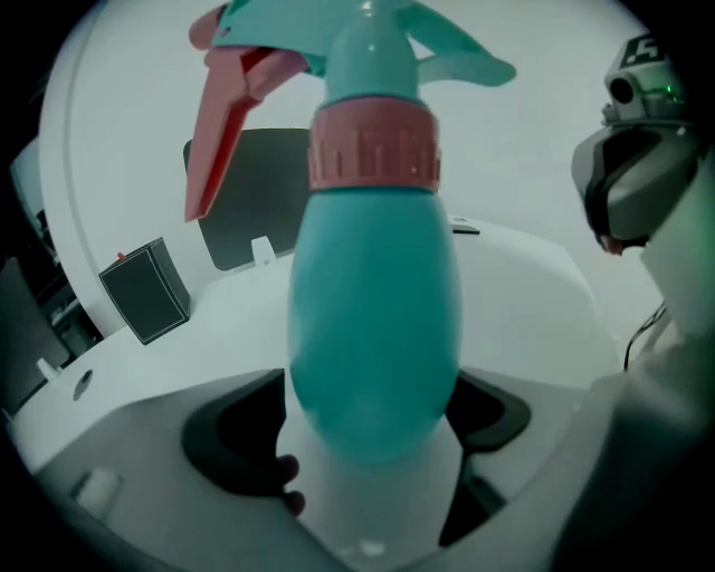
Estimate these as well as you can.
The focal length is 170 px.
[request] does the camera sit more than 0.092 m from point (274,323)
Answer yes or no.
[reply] yes
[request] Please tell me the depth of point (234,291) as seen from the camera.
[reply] 0.239 m
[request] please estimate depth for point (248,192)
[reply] 0.237 m
